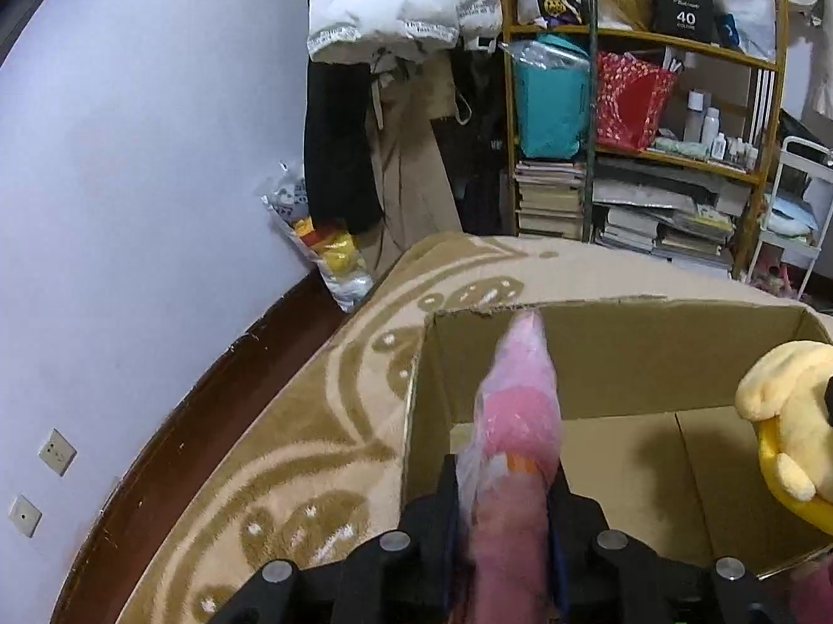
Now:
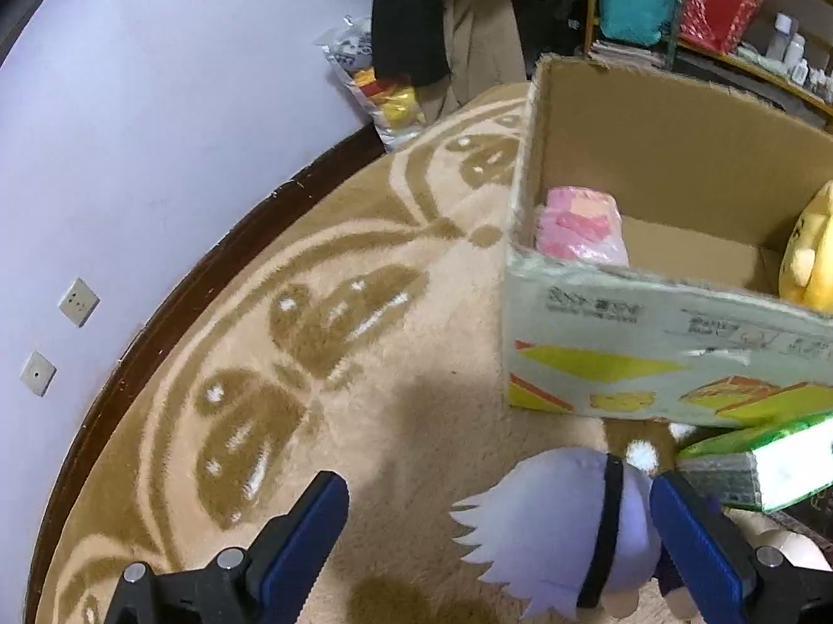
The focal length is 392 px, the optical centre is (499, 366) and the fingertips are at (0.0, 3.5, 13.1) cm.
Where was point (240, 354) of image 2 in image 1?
[223, 572]
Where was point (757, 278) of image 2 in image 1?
[676, 450]
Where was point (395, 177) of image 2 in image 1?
[330, 387]
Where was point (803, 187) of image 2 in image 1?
[711, 356]
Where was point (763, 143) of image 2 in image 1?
[661, 333]
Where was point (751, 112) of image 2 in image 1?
[644, 311]
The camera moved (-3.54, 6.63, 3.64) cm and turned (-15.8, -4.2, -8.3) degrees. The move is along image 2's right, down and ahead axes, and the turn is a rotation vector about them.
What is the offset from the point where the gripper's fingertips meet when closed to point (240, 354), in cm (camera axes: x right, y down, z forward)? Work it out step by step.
In image 1: (223, 572)
Lens distortion: too large to triangulate
Depth by eye ≈ 21.0 cm
Right of the camera ≈ -16.5 cm
Down from the camera ≈ -0.8 cm
Offset = (right, down, depth) − fingertips = (-16.5, -0.8, 21.0) − (0.0, 3.5, 13.1) = (-16.5, -4.3, 7.9) cm
Between the fingers? no
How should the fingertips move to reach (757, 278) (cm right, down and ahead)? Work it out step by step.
In image 1: (676, 450)
Lens distortion: too large to triangulate
Depth by eye ≈ 21.7 cm
Right of the camera ≈ 17.5 cm
Down from the camera ≈ -6.0 cm
Offset = (right, down, depth) − fingertips = (17.5, -6.0, 21.7) − (0.0, 3.5, 13.1) = (17.5, -9.5, 8.6) cm
Between the fingers? no
